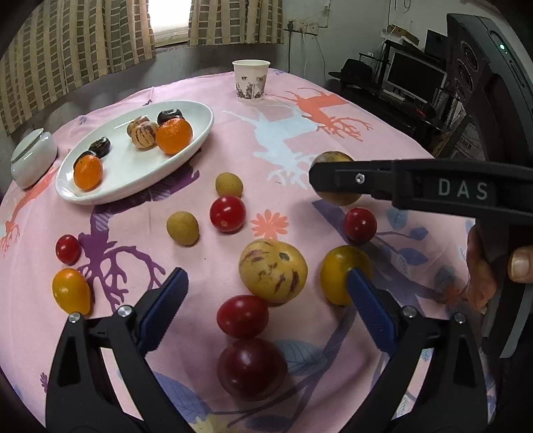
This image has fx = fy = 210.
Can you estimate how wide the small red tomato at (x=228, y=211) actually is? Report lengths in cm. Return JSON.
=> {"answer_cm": 2.9}
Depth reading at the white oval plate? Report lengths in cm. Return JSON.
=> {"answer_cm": 21.7}
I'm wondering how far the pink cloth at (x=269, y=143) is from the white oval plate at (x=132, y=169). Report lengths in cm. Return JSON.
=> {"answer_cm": 18.4}
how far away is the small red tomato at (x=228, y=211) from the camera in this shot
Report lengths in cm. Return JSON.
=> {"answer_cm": 15.9}
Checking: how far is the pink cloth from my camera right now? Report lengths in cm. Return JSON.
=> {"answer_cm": 26.4}
